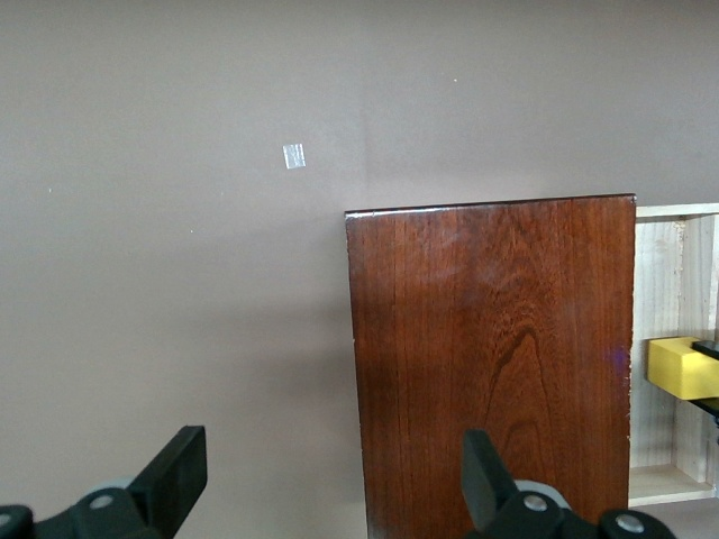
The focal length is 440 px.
> I need to center on the glossy dark mahogany box at (491, 359). Shift left or right?
right
> Along the approach direction, how far is the glossy dark mahogany box at (491, 359) past the fingertips?
22.6 cm
